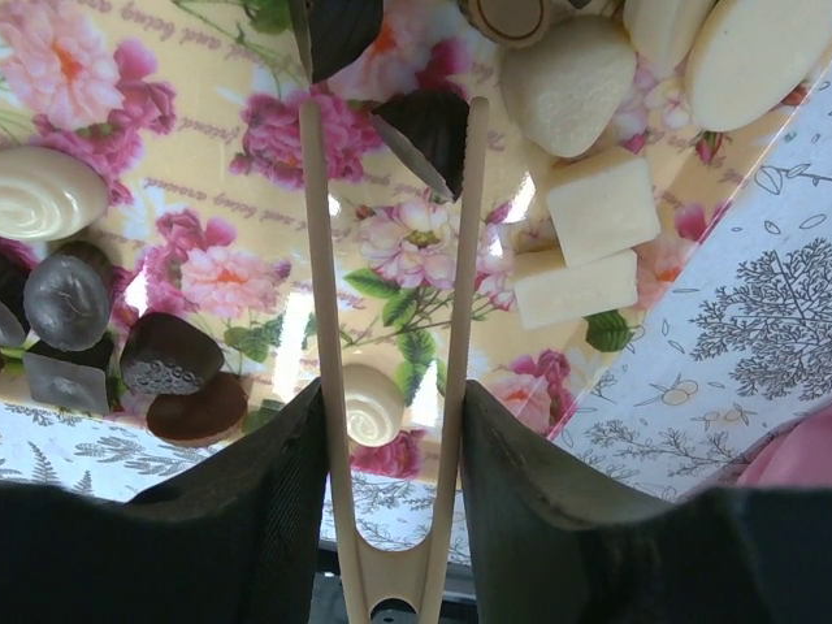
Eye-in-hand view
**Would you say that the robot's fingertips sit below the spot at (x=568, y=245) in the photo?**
Yes.

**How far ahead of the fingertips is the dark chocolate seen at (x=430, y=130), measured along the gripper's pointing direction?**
Approximately 39 mm.

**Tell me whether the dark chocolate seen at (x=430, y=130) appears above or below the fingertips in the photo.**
Above.

